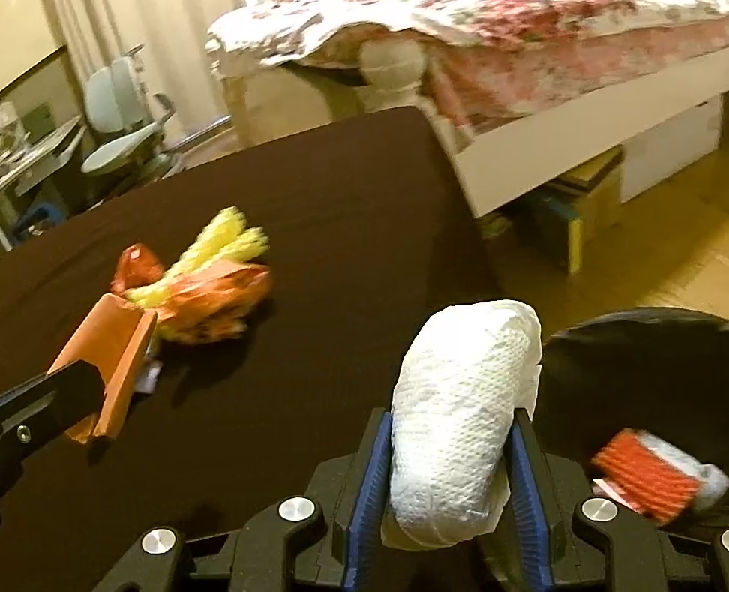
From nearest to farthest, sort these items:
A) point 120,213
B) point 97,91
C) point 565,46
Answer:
point 120,213
point 565,46
point 97,91

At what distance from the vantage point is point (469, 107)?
69.8 cm

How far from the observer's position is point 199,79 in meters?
2.541

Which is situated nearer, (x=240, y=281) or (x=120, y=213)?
(x=240, y=281)

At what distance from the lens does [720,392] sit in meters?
0.287

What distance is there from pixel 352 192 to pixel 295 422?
0.617 feet

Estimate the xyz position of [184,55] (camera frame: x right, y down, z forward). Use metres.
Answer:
(-1.160, -1.445, 2.411)

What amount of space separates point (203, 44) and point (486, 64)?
2.440m

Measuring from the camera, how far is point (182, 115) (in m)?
2.603

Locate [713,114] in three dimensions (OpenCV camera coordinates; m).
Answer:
(1.111, -0.623, 1.113)

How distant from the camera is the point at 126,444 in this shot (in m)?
0.216

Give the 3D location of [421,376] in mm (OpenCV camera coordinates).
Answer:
(14, 20, 113)

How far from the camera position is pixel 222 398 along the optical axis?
0.218 meters

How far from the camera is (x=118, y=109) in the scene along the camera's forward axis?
2.131m

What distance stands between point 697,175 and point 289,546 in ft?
5.110

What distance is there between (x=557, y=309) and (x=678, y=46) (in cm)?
77.2

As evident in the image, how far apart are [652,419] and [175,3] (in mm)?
2994

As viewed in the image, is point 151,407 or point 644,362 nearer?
point 151,407

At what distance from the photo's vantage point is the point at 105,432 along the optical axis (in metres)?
0.140

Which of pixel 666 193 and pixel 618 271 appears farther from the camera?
pixel 666 193

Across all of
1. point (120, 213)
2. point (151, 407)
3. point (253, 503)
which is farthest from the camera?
point (120, 213)

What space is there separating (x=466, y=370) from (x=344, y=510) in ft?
0.146

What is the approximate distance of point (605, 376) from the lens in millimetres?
338
